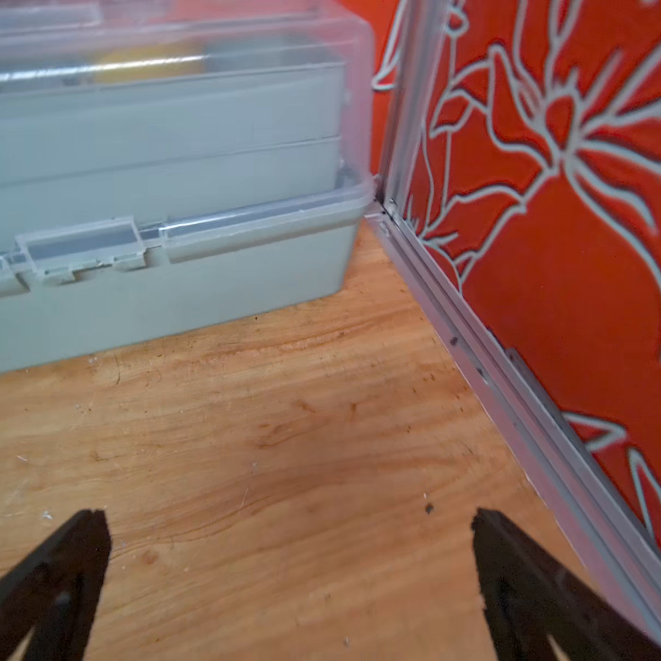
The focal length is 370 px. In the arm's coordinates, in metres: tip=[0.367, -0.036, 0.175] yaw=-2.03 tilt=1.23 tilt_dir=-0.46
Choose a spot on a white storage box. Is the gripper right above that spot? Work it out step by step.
White storage box: at (62, 180)
Where the gripper would land: (301, 629)
Error right in the picture ≈ -0.165 m
Error up in the picture ≈ 0.215 m
Picture right, in the arm's axes = (cos(yaw), sin(yaw)) = (cos(-2.03), sin(-2.03)) = (-0.443, -0.896)
Picture up, in the arm's axes = (-sin(yaw), cos(yaw)) = (0.896, -0.443)
Move = error right × picture right + error up × picture up = -0.165 × (-0.443, -0.896) + 0.215 × (0.896, -0.443) = (0.266, 0.053) m
Goal = tip + move = (0.367, -0.036) + (0.266, 0.053) = (0.633, 0.017) m
Length of the move = √(0.266² + 0.053²) = 0.271 m
Lined up (within 0.02 m)? 0.271 ≥ 0.02, so no
